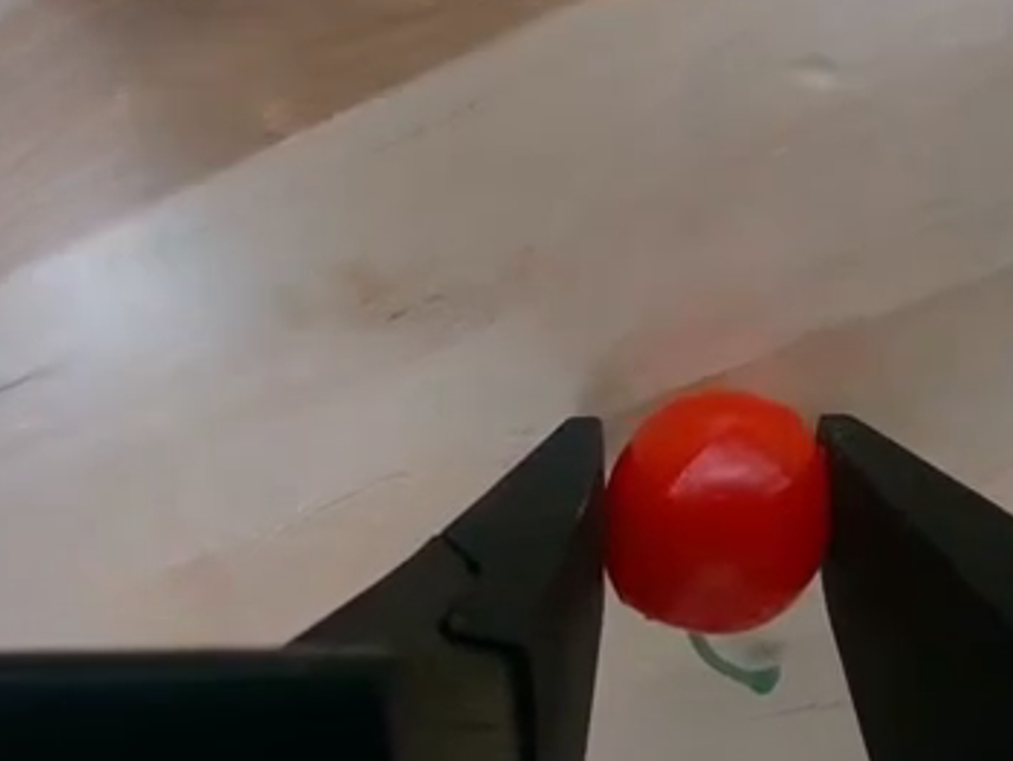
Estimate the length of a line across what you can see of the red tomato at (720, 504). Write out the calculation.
Physical size ≈ 2.6 cm
Edge pixels: (674, 627), (762, 397)
Size in the image = √((762 - 674)² + (627 - 397)²) = 246 px
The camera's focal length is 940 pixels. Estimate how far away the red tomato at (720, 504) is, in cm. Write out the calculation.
Depth = focal length × physical size / size in the image = 940 × 2.6 / 246 = 9.9 cm
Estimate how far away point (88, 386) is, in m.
0.106
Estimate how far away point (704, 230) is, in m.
0.095
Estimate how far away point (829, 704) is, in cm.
12.9
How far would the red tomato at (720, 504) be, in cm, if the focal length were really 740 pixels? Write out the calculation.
Depth = focal length × physical size / size in the image = 740 × 2.6 / 246 = 7.8 cm
